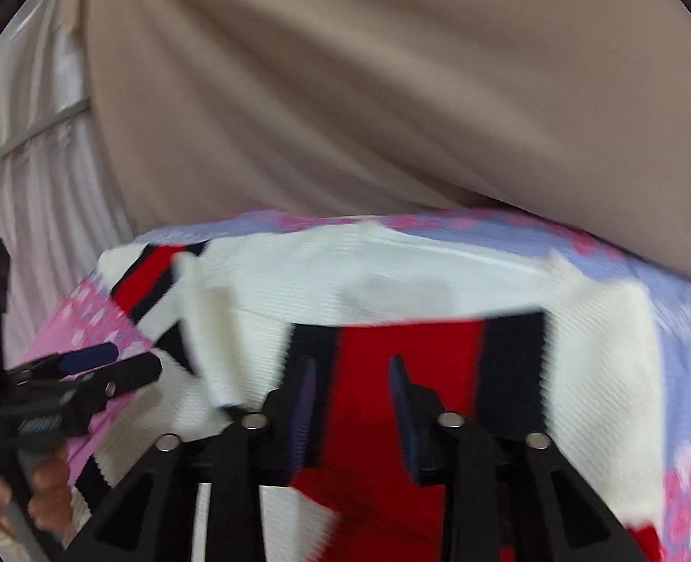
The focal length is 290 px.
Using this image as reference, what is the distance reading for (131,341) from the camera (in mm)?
290

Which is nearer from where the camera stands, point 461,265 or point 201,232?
point 461,265

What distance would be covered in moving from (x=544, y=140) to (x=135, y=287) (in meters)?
0.540

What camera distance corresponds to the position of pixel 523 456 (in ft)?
0.189

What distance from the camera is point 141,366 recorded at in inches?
6.31

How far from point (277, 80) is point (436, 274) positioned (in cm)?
23.3

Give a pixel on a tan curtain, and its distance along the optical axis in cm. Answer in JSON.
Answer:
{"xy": [398, 92], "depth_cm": 19.6}

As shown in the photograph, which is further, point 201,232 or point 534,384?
point 201,232

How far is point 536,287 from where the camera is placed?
0.689ft

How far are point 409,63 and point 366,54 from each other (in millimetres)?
34

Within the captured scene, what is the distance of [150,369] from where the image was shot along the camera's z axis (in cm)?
16.5

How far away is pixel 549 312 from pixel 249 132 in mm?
371

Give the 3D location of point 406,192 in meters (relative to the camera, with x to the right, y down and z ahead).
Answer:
(0.070, -0.104, 0.326)

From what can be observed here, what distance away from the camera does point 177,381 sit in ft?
0.776

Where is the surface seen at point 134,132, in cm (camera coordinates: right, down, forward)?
(-35.8, -25.7, 35.2)

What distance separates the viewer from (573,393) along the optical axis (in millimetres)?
141

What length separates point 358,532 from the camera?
0.404ft

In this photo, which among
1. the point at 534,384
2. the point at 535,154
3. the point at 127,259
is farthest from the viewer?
the point at 127,259
